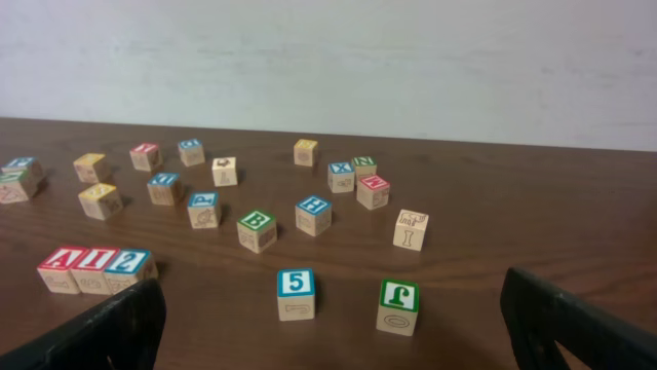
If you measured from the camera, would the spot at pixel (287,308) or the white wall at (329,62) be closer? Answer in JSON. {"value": "spot at pixel (287,308)"}
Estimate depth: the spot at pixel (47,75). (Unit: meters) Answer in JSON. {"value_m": 0.625}
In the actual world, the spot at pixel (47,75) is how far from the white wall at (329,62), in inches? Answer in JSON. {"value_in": 21.1}
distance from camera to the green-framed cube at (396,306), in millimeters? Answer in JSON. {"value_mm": 257}
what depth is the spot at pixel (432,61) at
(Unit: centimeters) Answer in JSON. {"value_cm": 54.2}
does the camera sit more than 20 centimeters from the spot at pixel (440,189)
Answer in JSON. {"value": true}
